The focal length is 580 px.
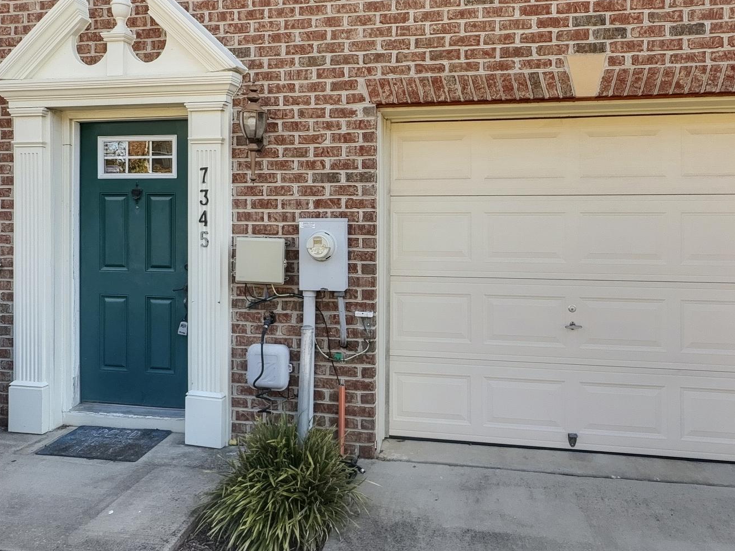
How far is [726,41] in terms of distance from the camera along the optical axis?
3473mm

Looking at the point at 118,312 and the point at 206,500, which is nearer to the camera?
the point at 206,500

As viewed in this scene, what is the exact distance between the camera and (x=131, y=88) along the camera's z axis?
154 inches

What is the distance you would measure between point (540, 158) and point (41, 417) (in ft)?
13.0

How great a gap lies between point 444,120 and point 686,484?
2.76 metres

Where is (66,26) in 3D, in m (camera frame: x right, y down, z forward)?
(-2.09, -1.73, 3.92)

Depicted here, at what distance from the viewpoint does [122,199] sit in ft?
14.0

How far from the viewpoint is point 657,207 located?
3.87 meters

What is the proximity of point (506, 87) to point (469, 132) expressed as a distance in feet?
1.44

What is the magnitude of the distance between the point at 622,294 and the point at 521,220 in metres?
0.82

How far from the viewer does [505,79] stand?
3661mm

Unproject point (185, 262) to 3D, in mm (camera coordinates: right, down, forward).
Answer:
(-1324, -101, 4219)

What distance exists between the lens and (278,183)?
3.93 metres

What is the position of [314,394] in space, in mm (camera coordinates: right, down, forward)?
(-358, 788, 3965)

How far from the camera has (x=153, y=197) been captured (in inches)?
167

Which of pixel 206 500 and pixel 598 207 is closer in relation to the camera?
pixel 206 500

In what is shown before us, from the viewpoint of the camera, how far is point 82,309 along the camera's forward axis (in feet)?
14.4

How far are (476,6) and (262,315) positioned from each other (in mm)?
2475

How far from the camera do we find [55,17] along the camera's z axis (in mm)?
3913

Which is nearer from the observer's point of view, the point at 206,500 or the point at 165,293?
the point at 206,500

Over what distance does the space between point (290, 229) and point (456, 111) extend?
4.54ft
